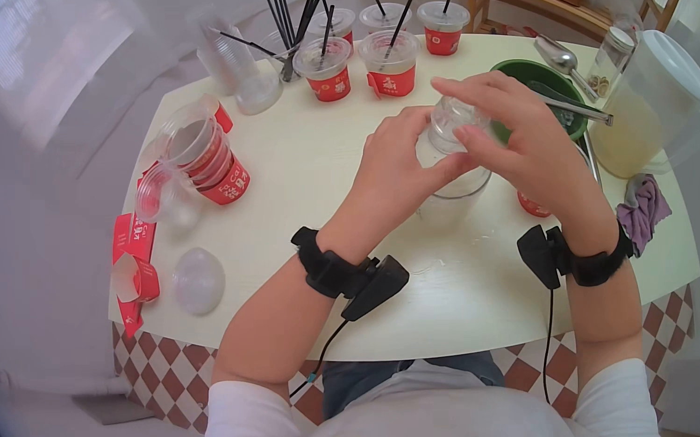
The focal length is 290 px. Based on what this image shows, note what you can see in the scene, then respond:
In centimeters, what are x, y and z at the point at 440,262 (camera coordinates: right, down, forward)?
(11.6, 5.7, 35.6)

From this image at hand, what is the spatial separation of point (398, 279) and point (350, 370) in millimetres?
307

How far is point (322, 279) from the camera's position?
0.743 ft

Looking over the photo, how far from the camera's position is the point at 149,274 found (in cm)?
40.4

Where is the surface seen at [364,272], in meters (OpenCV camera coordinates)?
(0.012, 0.046, 0.245)

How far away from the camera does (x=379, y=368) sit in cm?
46.3

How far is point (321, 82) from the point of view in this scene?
439mm

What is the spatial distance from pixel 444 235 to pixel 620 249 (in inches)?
8.88

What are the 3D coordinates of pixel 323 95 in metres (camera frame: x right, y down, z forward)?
(-0.048, -0.212, 0.467)

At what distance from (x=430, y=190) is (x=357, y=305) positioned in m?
0.126

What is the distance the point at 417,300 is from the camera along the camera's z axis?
35.3 centimetres

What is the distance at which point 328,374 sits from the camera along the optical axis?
48.3 centimetres

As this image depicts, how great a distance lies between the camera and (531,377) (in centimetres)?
81.5

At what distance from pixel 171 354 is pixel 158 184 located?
117.6cm

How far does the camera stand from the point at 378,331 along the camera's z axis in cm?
35.5

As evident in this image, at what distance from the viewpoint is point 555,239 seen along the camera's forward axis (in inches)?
8.39
